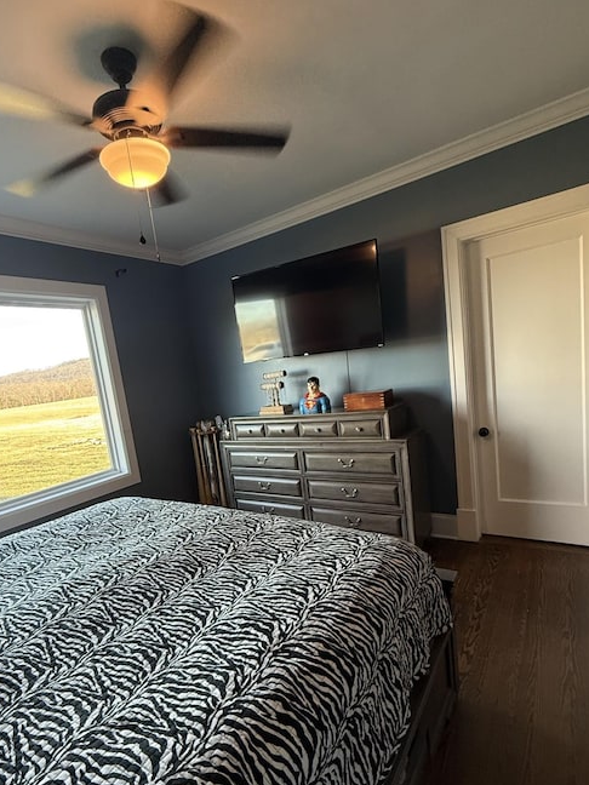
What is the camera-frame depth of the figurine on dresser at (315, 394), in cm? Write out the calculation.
Opposite edges: (315, 376), (315, 414)
True span parallel to the image plane ≈ 28.4 cm
Span in pixels = 414 − 376 = 38 px
Focal length ≈ 430 px
Depth = focal length × true span ÷ span in pixels = 430 × 28.4 ÷ 38 = 321.4 cm
